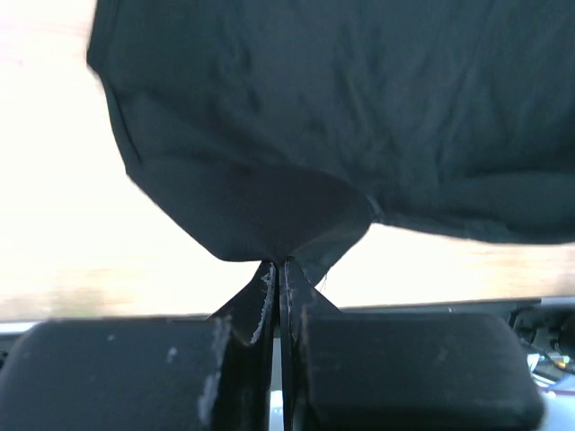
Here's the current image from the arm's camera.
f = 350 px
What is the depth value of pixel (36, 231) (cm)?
29.7 cm.
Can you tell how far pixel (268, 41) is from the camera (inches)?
11.3 in.
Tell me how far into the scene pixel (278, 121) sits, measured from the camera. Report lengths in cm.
30.9 cm.
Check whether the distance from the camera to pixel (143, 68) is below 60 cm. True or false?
True.
